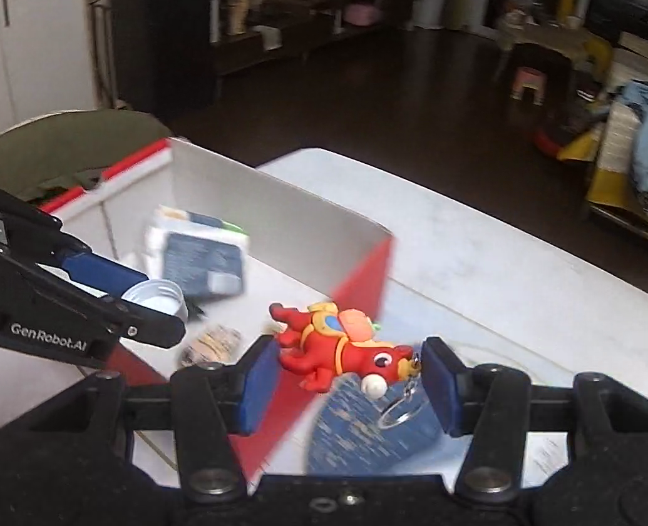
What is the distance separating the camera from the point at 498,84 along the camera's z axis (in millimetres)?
3104

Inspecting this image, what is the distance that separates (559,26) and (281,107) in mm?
2574

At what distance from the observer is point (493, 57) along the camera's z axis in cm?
363.9

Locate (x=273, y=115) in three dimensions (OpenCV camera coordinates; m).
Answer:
(-0.279, -0.790, 2.423)

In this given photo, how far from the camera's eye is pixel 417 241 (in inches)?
21.77

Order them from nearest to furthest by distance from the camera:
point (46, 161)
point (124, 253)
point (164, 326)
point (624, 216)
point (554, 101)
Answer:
point (164, 326) → point (124, 253) → point (46, 161) → point (624, 216) → point (554, 101)

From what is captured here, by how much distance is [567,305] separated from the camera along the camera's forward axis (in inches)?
18.99

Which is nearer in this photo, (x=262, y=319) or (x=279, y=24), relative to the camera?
(x=262, y=319)

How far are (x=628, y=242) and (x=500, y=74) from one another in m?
1.85

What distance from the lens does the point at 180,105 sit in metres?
2.31

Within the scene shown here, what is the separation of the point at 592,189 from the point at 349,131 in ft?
4.05

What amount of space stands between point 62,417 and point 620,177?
1977mm

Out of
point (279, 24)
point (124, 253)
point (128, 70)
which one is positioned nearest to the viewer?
point (124, 253)

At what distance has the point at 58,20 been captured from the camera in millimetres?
1522

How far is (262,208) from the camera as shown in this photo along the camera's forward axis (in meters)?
0.46

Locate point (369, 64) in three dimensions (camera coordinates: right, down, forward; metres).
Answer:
(0.319, -1.434, 3.168)

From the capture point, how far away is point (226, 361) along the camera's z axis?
0.38 m

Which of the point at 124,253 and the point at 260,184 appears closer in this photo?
the point at 260,184

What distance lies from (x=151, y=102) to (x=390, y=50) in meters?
2.12

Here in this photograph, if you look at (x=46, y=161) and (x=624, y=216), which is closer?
(x=46, y=161)

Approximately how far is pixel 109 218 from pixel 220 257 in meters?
0.13

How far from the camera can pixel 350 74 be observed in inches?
116.96

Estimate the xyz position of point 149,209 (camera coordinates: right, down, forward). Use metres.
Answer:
(-0.200, -0.059, 0.509)
